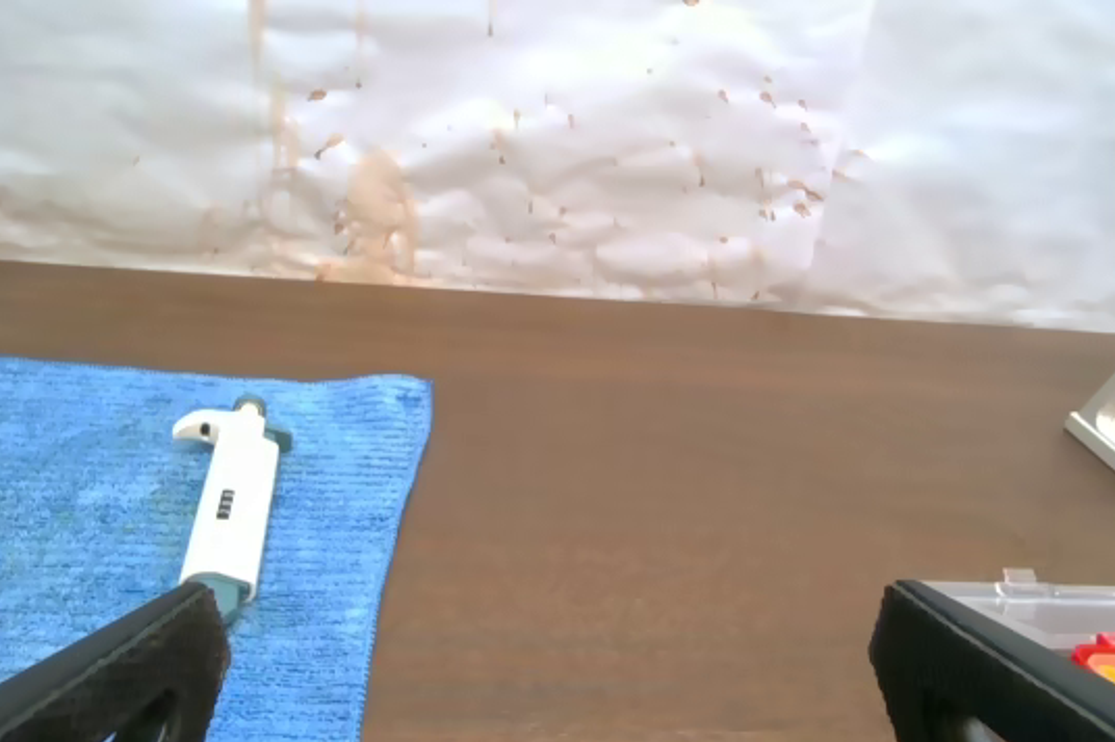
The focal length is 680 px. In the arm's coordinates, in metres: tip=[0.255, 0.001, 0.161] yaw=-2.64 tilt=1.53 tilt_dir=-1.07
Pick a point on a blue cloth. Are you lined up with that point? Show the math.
Blue cloth: at (40, 479)
Spot straight below the gripper: below the picture
Gap right in the picture ≈ -0.260 m
Gap up in the picture ≈ 0.197 m
Picture right, in the arm's axes = (cos(yaw), sin(yaw)) = (cos(-2.64), sin(-2.64)) = (-0.877, -0.481)
Picture up, in the arm's axes = (-sin(yaw), cos(yaw)) = (0.481, -0.877)
Move = gap right · picture right + gap up · picture up = -0.260 · (-0.877, -0.481) + 0.197 · (0.481, -0.877) = (0.323, -0.048) m
Target = tip + move = (0.255, 0.001) + (0.323, -0.048) = (0.578, -0.047) m
Distance to move = √(0.323² + (-0.048)²) = 0.327 m
Lined up (within 0.02 m)? 0.327 ≥ 0.02, so no
